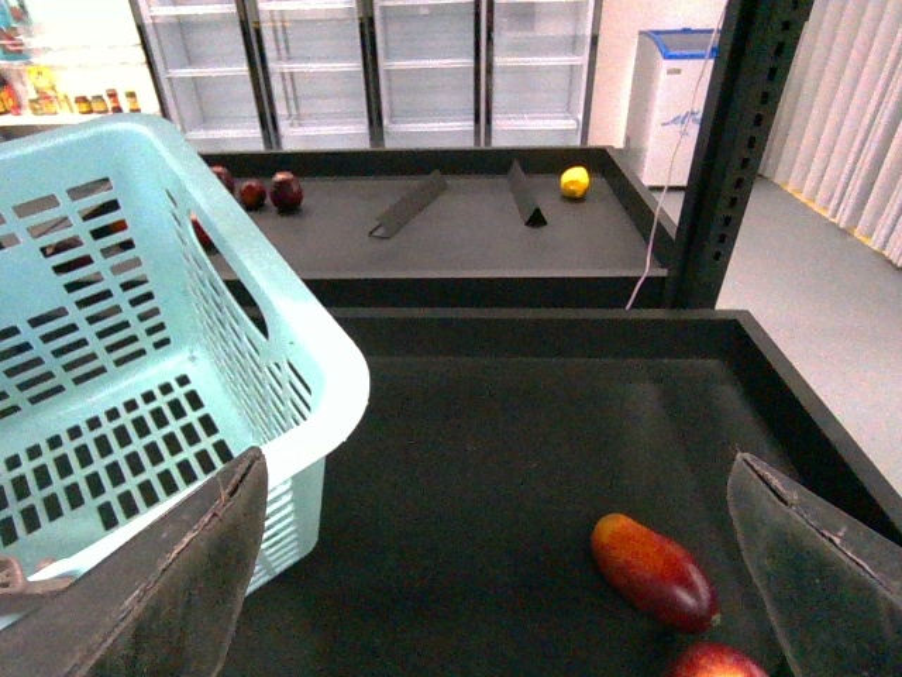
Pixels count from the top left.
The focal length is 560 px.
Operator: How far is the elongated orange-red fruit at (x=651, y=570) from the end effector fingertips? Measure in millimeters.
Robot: That's about 440 millimeters.
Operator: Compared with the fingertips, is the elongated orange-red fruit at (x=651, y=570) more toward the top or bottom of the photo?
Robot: The elongated orange-red fruit at (x=651, y=570) is closer to the bottom edge than the fingertips.
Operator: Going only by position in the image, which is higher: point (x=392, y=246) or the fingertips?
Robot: In the image, point (x=392, y=246) appears higher than the fingertips.
